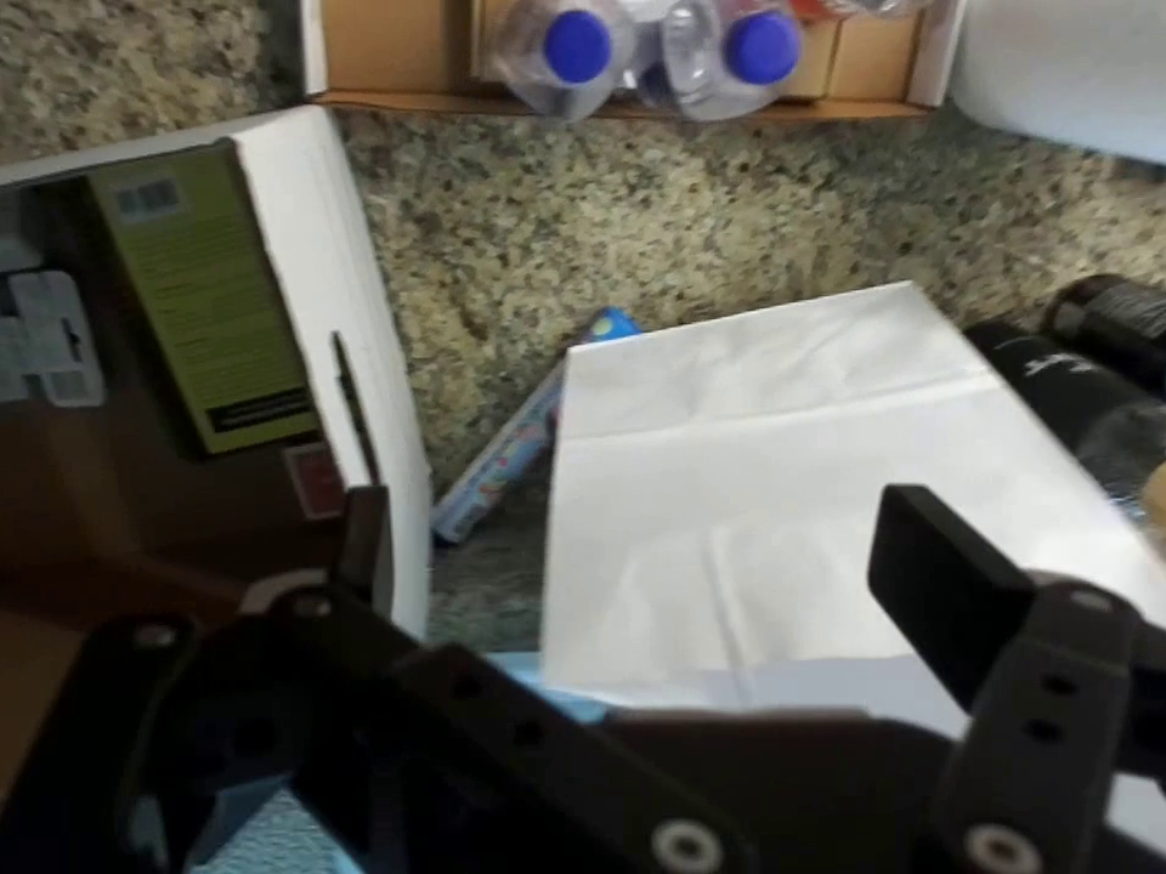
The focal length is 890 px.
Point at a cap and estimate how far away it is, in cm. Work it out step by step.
Position in the image: (577, 46)
Endpoints: (543, 47), (611, 47)
Apparent size = 611 - 543 = 68 px
Real size ≈ 3.0 cm
Depth = focal length · real size / apparent size = 890 · 3.0 / 68 = 39.3 cm
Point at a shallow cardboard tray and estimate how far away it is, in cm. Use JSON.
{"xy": [406, 55], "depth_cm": 58.2}
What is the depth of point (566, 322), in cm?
66.5
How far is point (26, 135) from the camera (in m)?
0.602
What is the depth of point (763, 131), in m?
0.614
